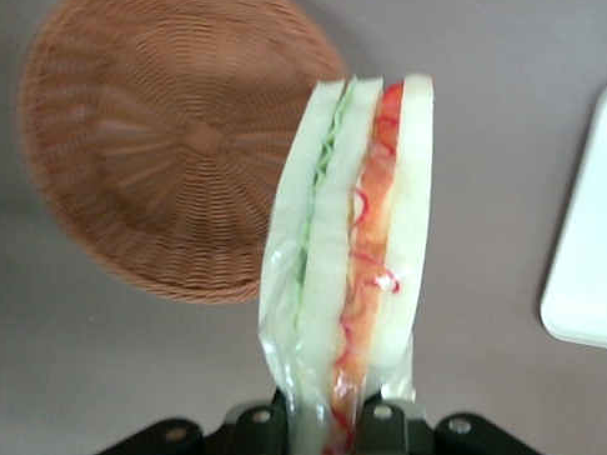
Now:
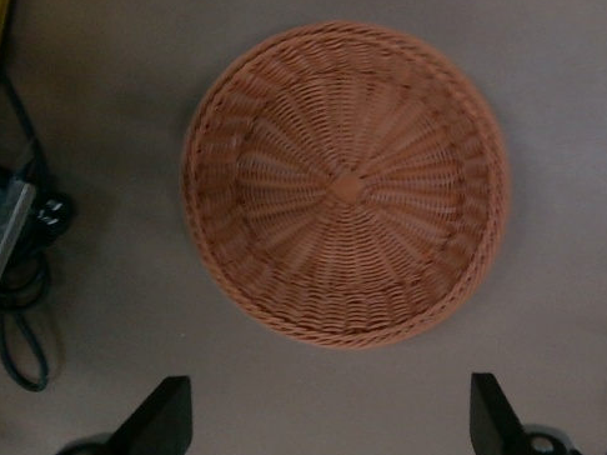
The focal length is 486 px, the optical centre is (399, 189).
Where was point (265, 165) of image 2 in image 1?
[120, 132]
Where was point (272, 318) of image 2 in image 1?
[157, 284]
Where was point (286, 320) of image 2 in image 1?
[172, 284]
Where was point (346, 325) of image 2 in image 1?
[235, 279]
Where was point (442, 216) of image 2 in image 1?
hidden
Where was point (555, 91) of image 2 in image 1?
out of view
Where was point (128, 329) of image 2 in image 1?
[33, 322]
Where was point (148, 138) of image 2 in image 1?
out of view
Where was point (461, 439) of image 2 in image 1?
hidden
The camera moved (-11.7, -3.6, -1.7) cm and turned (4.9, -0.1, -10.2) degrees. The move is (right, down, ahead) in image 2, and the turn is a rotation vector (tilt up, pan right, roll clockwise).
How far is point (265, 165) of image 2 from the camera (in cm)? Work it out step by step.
Same point in image 1: (120, 132)
Lens distortion: small
Without the rotation = (120, 132) rotated by (-4.9, 0.1, 10.2) degrees = (135, 126)
Disparity in x = 135 - 265 = -130 px
Pixels from centre = 135 - 399 = -264 px
Depth = (focal length * move right - pixels from centre * move ahead) / disparity = (486 * (-11.7) - (-264) * (-1.7)) / (-130) = (-5686.2 - 448.8) / (-130) = -6135 / (-130) = 47.2 cm
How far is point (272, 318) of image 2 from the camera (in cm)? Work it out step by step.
Same point in image 1: (157, 284)
Lens distortion: small
Without the rotation = (157, 284) rotated by (-4.9, 0.1, 10.2) degrees = (137, 282)
Disparity in x = 137 - 272 = -135 px
Pixels from centre = 137 - 399 = -262 px
Depth = (focal length * move right - pixels from centre * move ahead) / disparity = (486 * (-11.7) - (-262) * (-1.7)) / (-135) = (-5686.2 - 445.4) / (-135) = -6131.6 / (-135) = 45.4 cm
